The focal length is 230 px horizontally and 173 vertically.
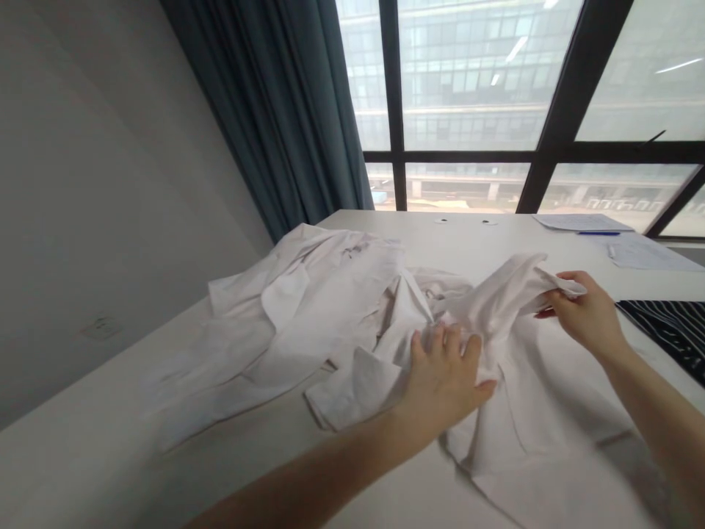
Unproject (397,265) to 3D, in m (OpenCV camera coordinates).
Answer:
(0.098, 0.003, 0.492)

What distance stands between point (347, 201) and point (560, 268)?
1134 millimetres

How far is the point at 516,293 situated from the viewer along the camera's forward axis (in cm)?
24.5

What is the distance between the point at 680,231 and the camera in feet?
3.303

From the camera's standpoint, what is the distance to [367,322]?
41.4 cm

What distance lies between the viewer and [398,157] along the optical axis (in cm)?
126.0

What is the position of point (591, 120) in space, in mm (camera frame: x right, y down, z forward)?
(1113, -920, 825)

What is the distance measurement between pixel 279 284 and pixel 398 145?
1212 millimetres

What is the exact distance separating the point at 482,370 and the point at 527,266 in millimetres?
190

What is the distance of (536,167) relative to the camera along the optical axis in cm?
102.5

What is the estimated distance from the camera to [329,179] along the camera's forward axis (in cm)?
135.5

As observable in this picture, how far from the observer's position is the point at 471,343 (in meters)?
0.259

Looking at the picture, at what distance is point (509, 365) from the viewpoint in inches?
10.42

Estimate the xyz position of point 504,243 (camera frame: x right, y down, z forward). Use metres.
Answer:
(0.490, -0.090, 0.649)

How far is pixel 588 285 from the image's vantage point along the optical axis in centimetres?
20.3
